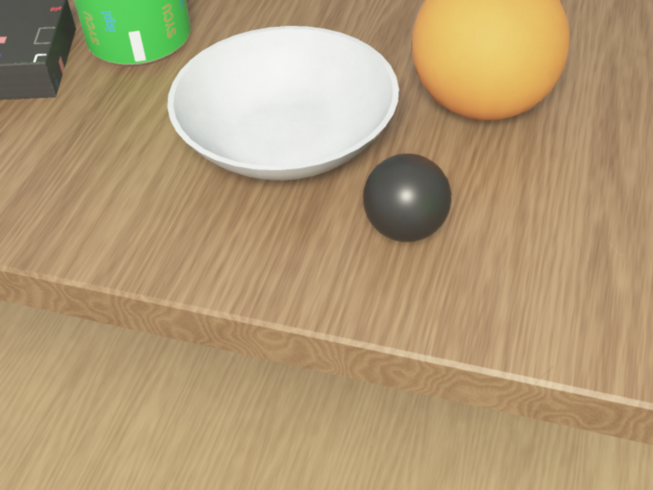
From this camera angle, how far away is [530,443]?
1101 millimetres

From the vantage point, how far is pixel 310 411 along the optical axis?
45.08 inches

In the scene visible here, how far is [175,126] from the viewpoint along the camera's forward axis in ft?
1.51

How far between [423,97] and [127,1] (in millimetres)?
179

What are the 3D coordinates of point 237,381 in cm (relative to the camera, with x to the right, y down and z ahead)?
(-11.8, 18.0, 118.0)

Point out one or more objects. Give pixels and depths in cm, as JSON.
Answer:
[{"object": "bowl", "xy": [283, 101], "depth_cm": 51.7}]

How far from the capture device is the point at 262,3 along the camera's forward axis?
23.42 inches

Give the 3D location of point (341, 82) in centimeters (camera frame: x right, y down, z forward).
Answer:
(0.9, -9.3, 51.2)

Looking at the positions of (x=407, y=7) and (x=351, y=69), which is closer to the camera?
(x=351, y=69)

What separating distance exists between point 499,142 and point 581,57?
0.10 metres

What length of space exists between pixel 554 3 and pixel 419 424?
29.52 inches

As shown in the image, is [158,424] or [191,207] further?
[158,424]

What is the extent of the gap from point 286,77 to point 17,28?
0.548ft

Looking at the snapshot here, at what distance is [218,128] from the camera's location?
497mm

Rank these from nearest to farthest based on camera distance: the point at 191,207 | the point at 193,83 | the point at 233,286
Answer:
the point at 233,286 → the point at 191,207 → the point at 193,83

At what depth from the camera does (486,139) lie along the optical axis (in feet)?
1.62

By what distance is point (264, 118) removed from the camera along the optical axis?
0.51 m

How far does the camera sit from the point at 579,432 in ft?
3.64
